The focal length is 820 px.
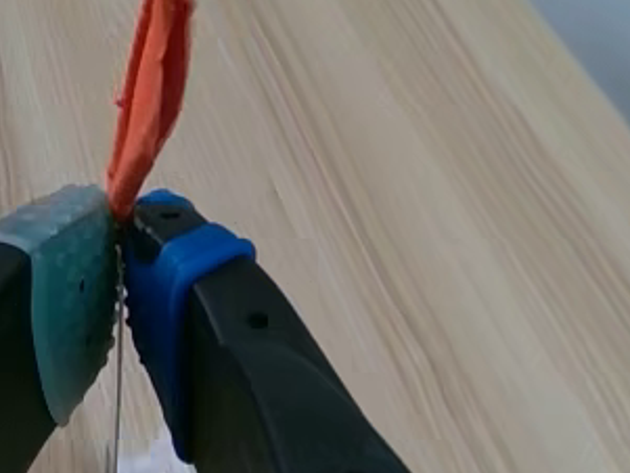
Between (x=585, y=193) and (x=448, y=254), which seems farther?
(x=585, y=193)

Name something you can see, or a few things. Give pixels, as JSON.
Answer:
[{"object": "orange-red tape tag", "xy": [155, 38]}]

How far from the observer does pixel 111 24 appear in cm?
55.7

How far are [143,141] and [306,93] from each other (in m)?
0.45

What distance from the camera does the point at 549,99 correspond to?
1.936ft

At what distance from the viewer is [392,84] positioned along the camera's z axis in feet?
1.88

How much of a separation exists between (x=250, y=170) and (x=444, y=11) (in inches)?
8.76

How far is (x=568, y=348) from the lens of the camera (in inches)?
18.72

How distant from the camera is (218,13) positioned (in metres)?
0.58

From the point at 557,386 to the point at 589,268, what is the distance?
85 mm

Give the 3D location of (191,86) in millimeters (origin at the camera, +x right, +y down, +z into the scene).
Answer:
(-83, -100, 538)

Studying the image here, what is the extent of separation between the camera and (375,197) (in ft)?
1.68

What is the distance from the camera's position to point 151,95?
0.349ft

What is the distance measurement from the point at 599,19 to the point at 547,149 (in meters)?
0.44

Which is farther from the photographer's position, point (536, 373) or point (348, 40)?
point (348, 40)

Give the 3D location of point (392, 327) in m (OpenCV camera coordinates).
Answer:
(0.041, 0.049, 0.461)

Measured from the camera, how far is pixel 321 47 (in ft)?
1.91

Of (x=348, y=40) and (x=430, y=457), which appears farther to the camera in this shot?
(x=348, y=40)
